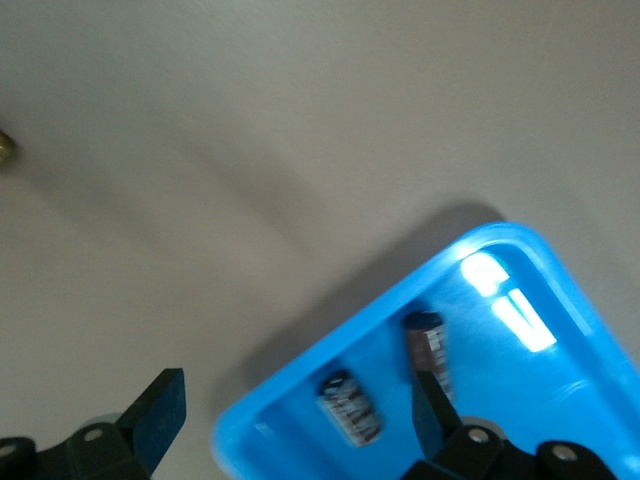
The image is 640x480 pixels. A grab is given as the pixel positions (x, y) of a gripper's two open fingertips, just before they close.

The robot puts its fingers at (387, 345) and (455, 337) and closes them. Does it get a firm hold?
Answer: Yes

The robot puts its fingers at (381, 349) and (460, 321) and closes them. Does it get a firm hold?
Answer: Yes

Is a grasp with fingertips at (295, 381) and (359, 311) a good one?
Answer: No

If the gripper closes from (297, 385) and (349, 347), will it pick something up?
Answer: No

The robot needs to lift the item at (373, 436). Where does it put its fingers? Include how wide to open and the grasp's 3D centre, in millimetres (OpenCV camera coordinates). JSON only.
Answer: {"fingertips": [[325, 416], [378, 380]], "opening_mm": 49, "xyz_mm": [21, 114, 286]}

